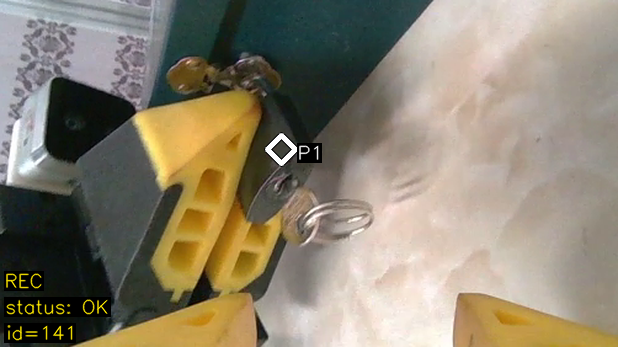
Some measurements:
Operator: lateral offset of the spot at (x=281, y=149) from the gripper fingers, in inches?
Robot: 0.8 inches to the left.
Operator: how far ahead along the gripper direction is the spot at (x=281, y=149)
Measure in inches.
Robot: 2.3 inches.
